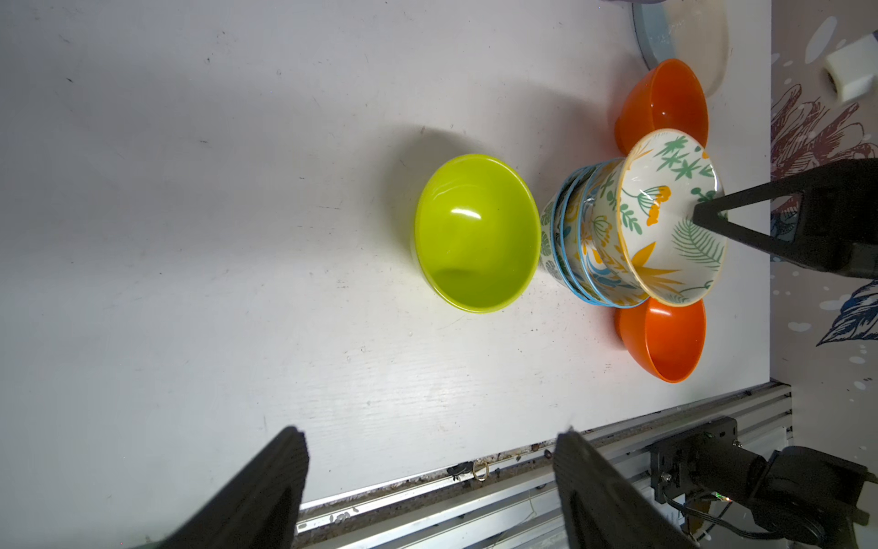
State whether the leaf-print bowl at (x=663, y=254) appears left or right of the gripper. Right
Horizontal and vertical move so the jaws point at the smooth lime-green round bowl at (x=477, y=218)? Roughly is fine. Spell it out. Right by thirty-eight millimetres / up by three millimetres
